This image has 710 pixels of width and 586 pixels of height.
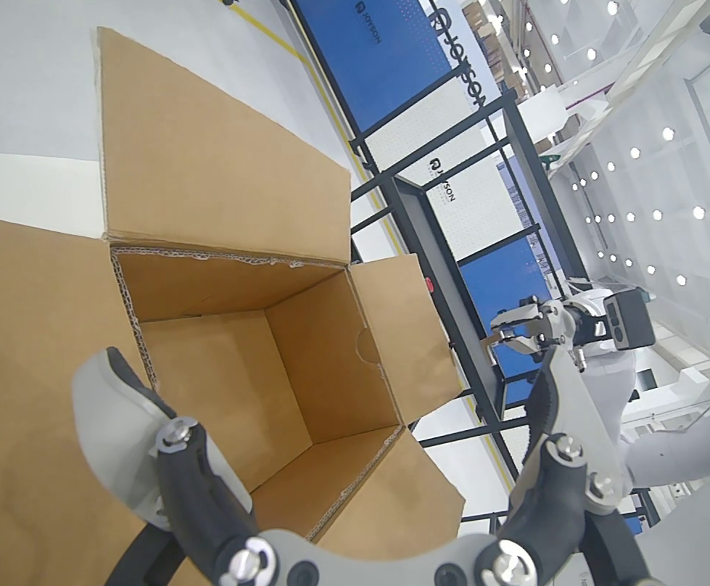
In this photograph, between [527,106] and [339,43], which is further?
[527,106]

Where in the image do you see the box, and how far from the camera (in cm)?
(262,353), 48.6 cm

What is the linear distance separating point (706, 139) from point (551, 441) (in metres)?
5.761

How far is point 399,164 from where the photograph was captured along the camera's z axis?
94.1 centimetres

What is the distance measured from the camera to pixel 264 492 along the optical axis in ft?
1.189

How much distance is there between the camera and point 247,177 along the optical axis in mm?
296

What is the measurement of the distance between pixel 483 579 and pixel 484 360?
1.091 meters

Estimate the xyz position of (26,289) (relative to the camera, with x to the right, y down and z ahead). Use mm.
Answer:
(-139, -2, 148)

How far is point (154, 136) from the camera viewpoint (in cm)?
22.4

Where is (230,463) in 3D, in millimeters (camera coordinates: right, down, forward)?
(-139, 187, 370)

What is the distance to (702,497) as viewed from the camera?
0.316m

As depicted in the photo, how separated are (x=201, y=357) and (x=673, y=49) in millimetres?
5625

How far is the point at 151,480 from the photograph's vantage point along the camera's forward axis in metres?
0.078

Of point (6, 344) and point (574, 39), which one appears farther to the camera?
point (574, 39)

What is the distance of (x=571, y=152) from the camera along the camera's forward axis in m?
5.219

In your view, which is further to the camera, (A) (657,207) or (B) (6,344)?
(A) (657,207)

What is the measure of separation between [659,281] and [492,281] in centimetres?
424.1

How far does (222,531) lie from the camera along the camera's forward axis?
6.5 centimetres
